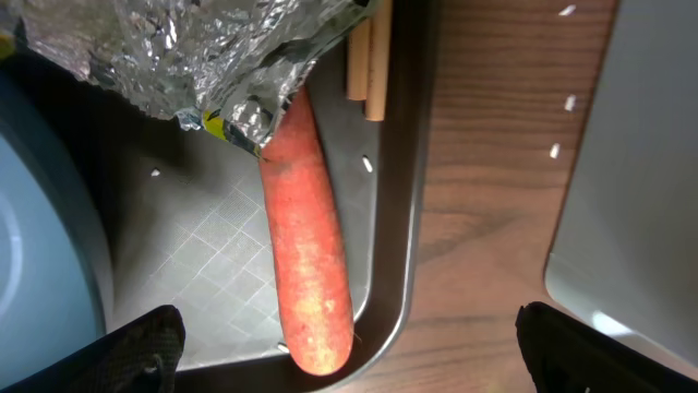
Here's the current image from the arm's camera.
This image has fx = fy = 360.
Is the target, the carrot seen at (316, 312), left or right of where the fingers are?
Left.
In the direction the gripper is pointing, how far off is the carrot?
~0.027 m.
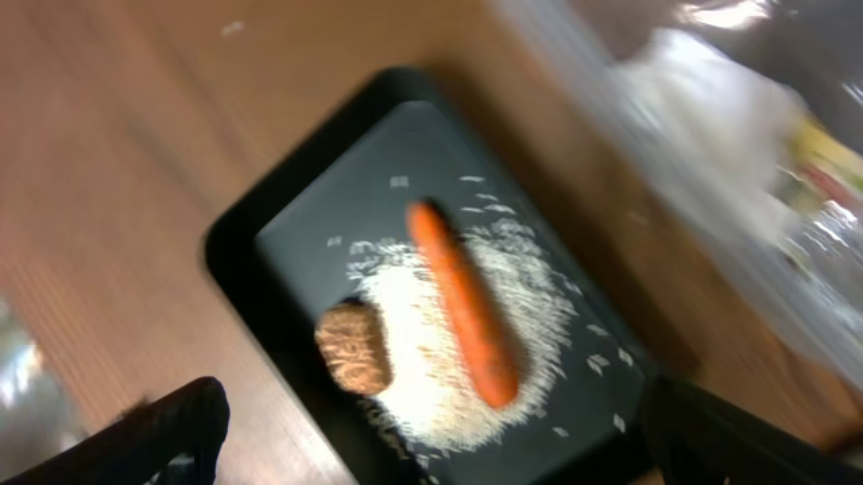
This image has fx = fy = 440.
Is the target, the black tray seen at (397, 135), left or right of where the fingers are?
Left.
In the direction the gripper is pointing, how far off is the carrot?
~0.146 m.
